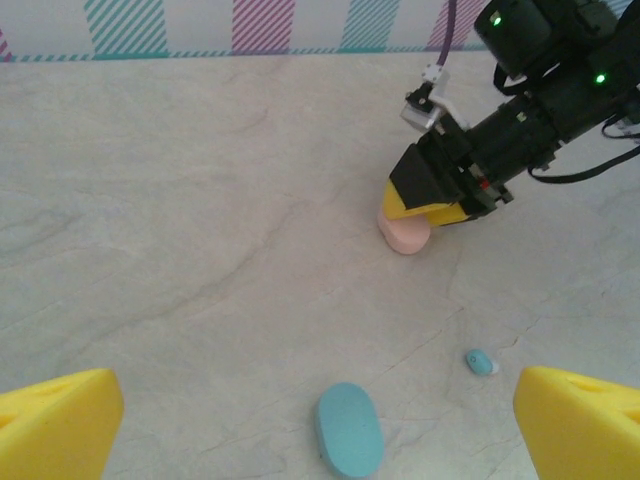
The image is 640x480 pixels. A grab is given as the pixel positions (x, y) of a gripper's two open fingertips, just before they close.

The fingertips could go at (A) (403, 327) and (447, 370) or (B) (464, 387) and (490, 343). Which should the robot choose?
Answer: B

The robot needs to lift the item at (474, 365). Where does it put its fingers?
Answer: [[469, 382], [486, 349]]

